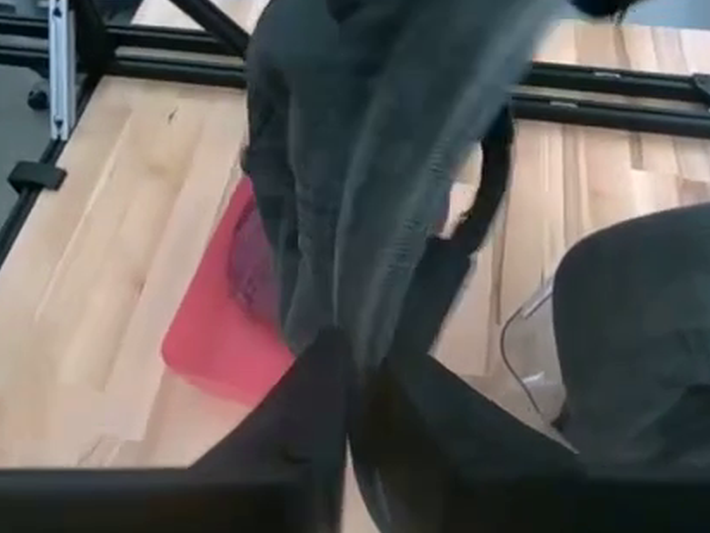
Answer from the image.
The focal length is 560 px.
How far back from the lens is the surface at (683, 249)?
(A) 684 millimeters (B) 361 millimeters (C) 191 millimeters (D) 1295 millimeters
B
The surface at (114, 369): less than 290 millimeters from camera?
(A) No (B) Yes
A
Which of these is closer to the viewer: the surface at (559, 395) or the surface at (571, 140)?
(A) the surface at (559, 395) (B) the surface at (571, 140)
A
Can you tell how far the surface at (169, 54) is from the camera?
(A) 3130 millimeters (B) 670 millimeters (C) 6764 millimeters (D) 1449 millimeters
B
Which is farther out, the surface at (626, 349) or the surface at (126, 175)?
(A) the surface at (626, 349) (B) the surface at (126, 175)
B
